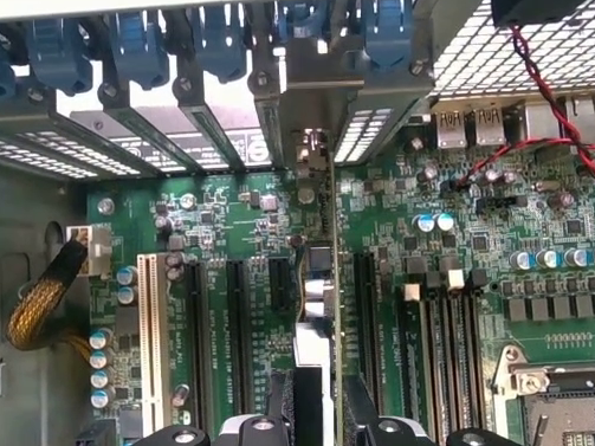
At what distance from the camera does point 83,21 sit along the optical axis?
0.111 metres

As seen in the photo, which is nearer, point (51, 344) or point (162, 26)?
point (162, 26)

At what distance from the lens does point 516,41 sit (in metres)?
0.114

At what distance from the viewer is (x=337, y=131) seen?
160 millimetres

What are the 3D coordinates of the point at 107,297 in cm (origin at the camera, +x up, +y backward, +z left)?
(-3.7, -22.5, 9.3)

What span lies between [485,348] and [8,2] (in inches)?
8.92

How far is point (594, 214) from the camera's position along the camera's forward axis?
230 millimetres

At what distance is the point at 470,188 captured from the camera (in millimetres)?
229

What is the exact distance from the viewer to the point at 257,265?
22.8 cm

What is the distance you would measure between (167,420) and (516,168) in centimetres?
20.6

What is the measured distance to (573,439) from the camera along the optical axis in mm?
223

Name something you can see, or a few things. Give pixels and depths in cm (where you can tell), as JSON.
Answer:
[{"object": "motherboard", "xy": [458, 231], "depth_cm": 22.9}, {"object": "gpu", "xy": [317, 291]}]

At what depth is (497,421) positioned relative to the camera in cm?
22.4

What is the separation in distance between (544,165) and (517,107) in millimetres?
39

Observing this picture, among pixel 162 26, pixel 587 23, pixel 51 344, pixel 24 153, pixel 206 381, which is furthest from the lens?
pixel 206 381

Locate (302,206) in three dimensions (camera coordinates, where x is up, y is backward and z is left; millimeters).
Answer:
(8, -230, -2)

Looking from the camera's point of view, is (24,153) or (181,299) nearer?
(24,153)

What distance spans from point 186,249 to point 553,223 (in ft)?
0.589
